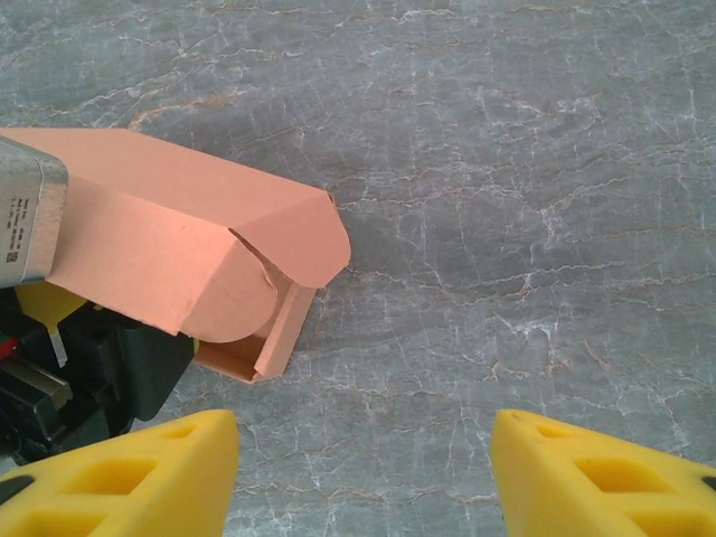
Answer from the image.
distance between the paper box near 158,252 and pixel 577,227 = 238 millimeters
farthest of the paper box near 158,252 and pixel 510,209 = pixel 510,209
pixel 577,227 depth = 271 millimeters
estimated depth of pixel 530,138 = 291 millimeters
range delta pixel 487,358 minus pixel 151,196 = 91 millimeters
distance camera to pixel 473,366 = 254 millimeters
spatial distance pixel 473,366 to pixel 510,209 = 102 millimeters
